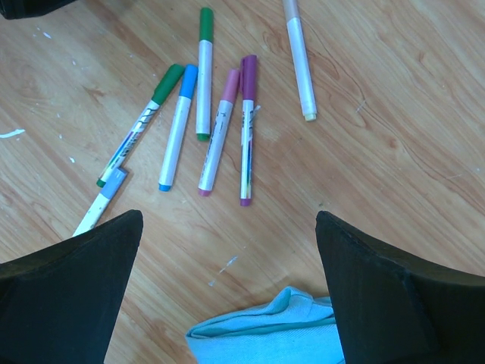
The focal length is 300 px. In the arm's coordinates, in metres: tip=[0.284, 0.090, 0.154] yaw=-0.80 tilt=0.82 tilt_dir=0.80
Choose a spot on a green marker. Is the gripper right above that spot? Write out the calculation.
Green marker: at (174, 73)
Where the gripper would land: (238, 194)
Offset right in the image ≈ -0.060 m
Offset up in the image ≈ 0.114 m
Image right, in the arm's axes = (cos(yaw), sin(yaw)) = (cos(-0.80), sin(-0.80)) = (0.697, -0.717)
Image up, in the arm's axes = (-sin(yaw), cos(yaw)) = (0.717, 0.697)
Move = offset right × image right + offset up × image up = -0.060 × (0.697, -0.717) + 0.114 × (0.717, 0.697) = (0.040, 0.122) m
Target = tip + move = (0.284, 0.090) + (0.040, 0.122) = (0.324, 0.212) m
Distance to move = √(0.040² + 0.122²) = 0.128 m
Lined up (within 0.02 m)? 0.128 ≥ 0.02, so no
